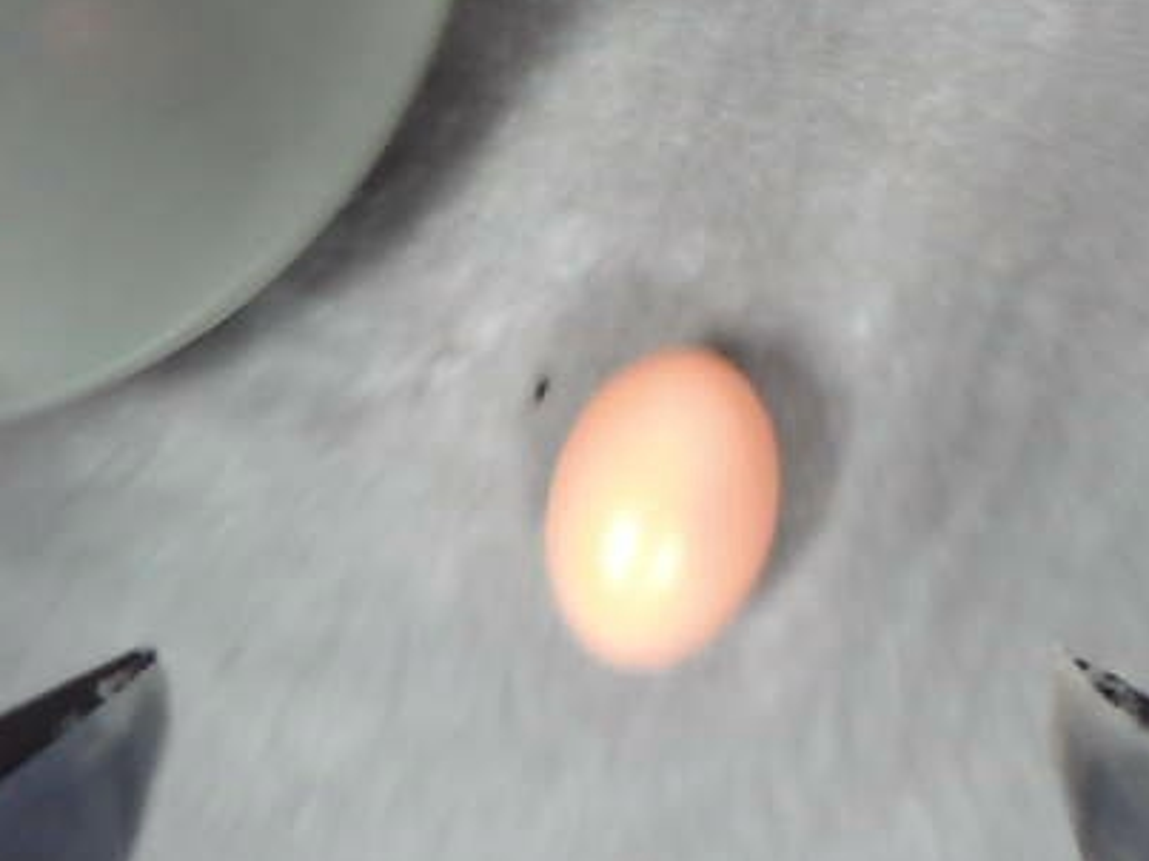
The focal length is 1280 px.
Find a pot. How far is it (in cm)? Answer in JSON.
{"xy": [132, 101], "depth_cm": 20.4}
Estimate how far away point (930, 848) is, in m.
0.246
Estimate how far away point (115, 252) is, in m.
0.227
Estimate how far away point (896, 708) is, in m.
0.251
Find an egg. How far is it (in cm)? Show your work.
Location: (662, 506)
Endpoints: (634, 669), (692, 349)
Apparent size = sqrt((692 - 634)^2 + (669 - 349)^2) = 325 px
Real size ≈ 6.1 cm
Depth = focal length * real size / apparent size = 1280 * 6.1 / 325 = 24.0 cm
